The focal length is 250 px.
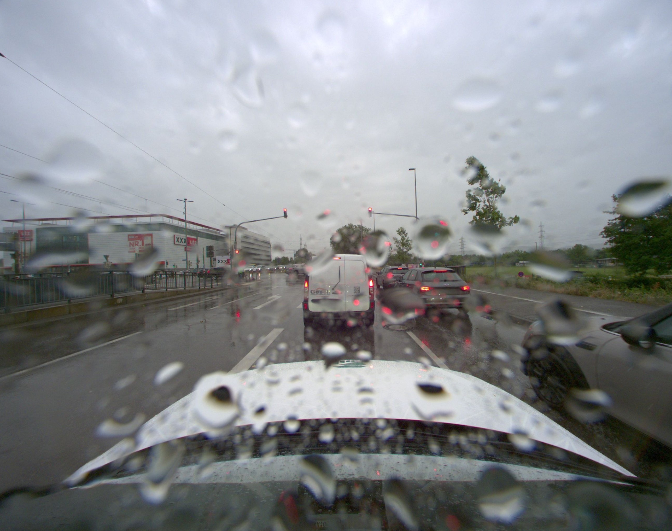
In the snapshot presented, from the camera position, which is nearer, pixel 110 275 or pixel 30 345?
pixel 30 345

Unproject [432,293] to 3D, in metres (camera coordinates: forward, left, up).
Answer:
(7.26, -2.82, -0.81)

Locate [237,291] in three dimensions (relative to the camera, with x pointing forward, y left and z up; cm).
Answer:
(2336, 892, -235)

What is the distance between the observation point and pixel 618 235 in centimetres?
2908

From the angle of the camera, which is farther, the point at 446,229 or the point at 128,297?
the point at 446,229

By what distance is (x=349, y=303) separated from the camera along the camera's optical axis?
19.2 feet

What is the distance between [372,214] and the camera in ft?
75.0

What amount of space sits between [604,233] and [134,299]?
46849 mm

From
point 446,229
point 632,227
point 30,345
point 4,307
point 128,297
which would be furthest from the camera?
point 632,227

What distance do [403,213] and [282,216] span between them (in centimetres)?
1113

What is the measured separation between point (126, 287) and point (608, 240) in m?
45.8

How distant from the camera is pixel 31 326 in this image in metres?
6.60

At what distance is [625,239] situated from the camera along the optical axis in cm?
2776

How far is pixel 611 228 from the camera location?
29132mm

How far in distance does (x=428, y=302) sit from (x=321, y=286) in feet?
10.9

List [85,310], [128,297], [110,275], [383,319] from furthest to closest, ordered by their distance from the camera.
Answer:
[128,297]
[110,275]
[85,310]
[383,319]

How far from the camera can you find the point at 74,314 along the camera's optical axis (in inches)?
313

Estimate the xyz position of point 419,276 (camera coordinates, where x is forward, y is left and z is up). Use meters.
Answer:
(7.34, -2.45, -0.32)

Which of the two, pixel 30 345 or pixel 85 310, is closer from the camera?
pixel 30 345

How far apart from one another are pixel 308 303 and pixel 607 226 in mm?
45740

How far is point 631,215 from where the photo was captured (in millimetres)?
28786

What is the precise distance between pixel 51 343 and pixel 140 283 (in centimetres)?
378

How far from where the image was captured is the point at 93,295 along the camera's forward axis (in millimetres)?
8846
